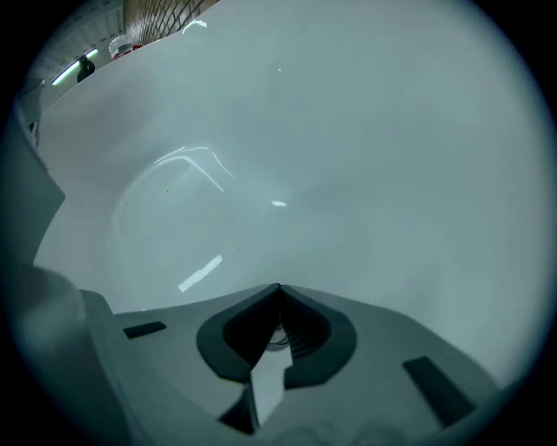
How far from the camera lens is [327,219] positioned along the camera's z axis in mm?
200

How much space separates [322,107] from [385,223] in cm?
17.3

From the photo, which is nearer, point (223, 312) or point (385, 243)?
point (223, 312)

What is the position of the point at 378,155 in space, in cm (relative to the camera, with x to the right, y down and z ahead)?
(11.5, -7.6, 12.3)

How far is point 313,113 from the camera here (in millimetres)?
153

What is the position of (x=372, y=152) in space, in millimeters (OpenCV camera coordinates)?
(108, -81, 126)

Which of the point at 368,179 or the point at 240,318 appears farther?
the point at 368,179

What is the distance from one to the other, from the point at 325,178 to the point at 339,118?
3.33 inches

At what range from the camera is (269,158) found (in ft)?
0.786

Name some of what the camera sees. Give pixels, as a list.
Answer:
- stopper [278, 338]

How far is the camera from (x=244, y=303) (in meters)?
0.073

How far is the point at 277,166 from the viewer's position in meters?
0.237

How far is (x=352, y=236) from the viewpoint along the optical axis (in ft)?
0.571

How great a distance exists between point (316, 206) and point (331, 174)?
2.24 inches

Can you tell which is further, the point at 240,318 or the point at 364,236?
the point at 364,236

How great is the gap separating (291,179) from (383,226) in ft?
0.534

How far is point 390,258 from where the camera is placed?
138mm

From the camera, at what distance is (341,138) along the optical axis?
145 mm
